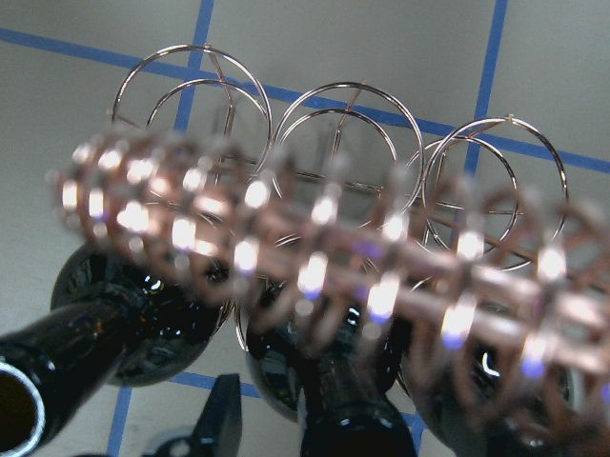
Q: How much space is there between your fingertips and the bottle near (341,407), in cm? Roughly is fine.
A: 4
